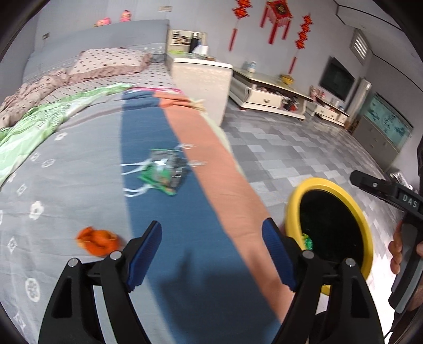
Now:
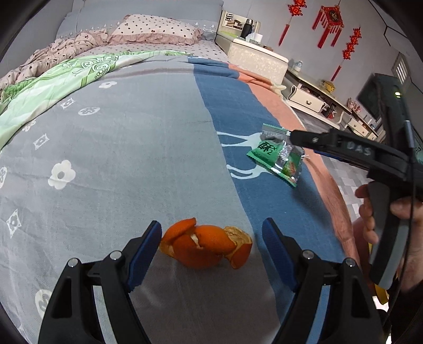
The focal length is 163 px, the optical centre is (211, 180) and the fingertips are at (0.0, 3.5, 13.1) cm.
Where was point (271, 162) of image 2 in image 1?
[152, 179]
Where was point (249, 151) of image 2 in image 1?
[141, 173]
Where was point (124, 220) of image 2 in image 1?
[68, 232]
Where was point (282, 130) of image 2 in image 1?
[165, 150]
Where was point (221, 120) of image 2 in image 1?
[128, 153]
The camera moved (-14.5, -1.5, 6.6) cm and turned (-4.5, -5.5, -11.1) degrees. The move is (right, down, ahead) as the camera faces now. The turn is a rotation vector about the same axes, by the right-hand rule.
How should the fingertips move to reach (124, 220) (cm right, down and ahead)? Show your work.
In image 1: (68, 232)
Lens distortion: too large to triangulate
Depth by eye ≈ 14.0 cm
Right of the camera ≈ -8.5 cm
Down from the camera ≈ 3.9 cm
Offset = (right, down, depth) − fingertips = (-8.5, 3.9, 14.0) − (0.0, 3.5, 13.1) = (-8.5, 0.4, 0.9) cm
Would the fingertips close on that exact spot? no
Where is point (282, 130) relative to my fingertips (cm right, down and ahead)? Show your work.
In image 1: (165, 150)
Lens distortion: too large to triangulate
Depth by eye ≈ 20.4 cm
Right of the camera ≈ 9.9 cm
Down from the camera ≈ -6.9 cm
Offset = (right, down, depth) − fingertips = (9.9, -6.9, 20.4) − (0.0, 3.5, 13.1) = (9.9, -10.4, 7.3) cm
Would the fingertips close on that exact spot? no
